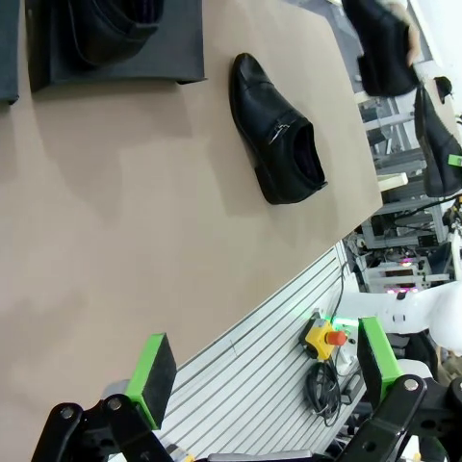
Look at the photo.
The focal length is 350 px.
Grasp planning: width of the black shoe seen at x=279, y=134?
~10.1 centimetres.
